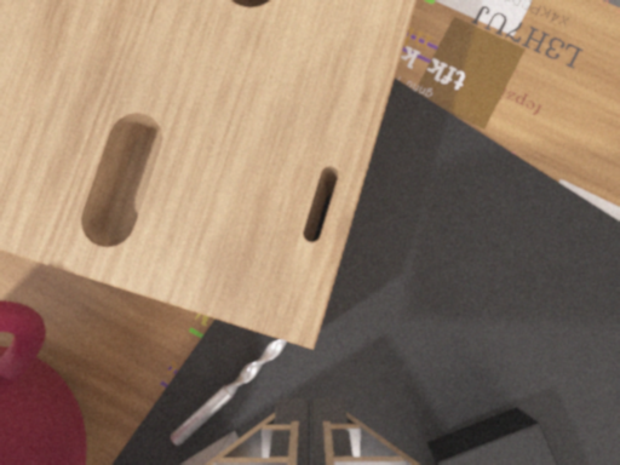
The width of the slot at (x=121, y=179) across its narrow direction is 18 mm.
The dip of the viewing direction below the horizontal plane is 83 deg.
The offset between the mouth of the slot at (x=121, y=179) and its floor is 16 mm.
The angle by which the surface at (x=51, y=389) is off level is 87 deg.
